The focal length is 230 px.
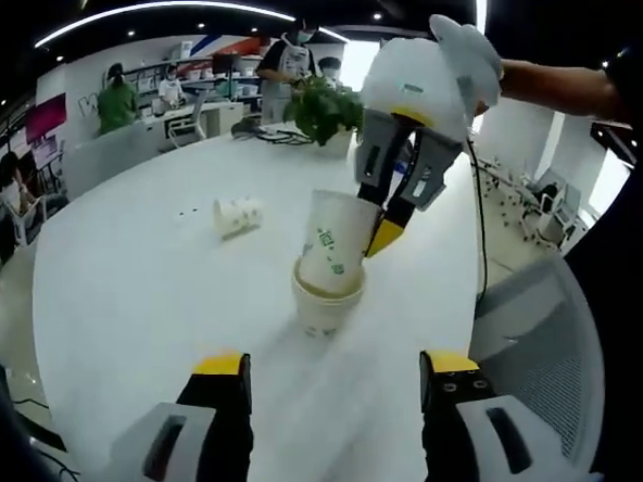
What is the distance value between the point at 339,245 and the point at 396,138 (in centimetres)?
10.2

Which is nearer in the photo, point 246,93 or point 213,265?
point 213,265

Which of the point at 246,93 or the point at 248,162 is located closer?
the point at 248,162

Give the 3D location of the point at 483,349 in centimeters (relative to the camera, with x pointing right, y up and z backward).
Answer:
(35.4, -23.6, -37.0)

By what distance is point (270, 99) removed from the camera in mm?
1354

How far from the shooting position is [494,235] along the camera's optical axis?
220.4cm

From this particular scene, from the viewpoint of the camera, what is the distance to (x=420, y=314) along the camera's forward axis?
12.44 inches

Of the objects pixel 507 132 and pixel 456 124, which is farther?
pixel 507 132

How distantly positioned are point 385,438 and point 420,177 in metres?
0.266

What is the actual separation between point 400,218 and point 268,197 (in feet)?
1.350

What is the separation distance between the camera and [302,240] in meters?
0.426

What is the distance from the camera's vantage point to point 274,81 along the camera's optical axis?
1.280 metres

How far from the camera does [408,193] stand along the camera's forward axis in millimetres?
176

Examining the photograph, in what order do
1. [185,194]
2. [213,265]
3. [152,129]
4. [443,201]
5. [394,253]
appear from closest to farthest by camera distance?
1. [213,265]
2. [394,253]
3. [185,194]
4. [443,201]
5. [152,129]

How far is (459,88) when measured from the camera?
0.278 ft

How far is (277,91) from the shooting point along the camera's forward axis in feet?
4.317

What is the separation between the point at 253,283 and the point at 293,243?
113 mm

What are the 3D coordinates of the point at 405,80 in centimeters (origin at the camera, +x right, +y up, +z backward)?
(4.2, 8.4, -9.2)

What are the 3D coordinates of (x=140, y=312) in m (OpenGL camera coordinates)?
(-0.275, -0.103, -0.255)

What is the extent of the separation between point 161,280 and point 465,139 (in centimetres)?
42.5

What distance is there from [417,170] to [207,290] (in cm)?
31.4

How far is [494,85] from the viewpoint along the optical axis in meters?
0.075

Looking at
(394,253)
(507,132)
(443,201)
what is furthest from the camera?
(507,132)
